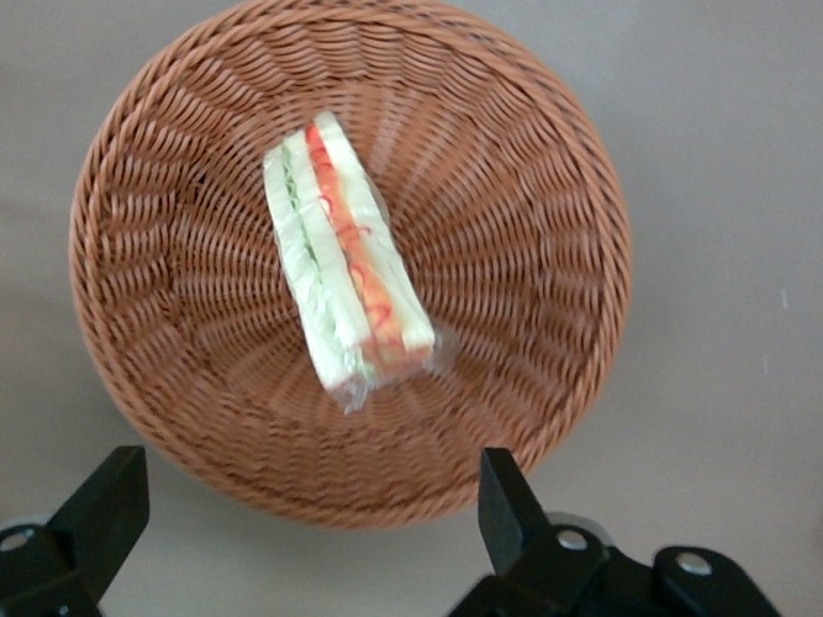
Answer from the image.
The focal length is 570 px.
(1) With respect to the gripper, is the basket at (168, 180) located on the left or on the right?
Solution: left
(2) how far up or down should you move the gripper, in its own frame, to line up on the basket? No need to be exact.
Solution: up: 8 cm
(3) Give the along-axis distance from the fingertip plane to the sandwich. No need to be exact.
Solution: 8 cm
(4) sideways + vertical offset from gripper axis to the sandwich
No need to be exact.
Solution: right: 1 cm / up: 5 cm
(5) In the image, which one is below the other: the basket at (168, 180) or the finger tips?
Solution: the finger tips
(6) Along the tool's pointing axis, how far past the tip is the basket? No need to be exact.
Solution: 17 cm
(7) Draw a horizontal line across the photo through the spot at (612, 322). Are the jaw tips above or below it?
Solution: below
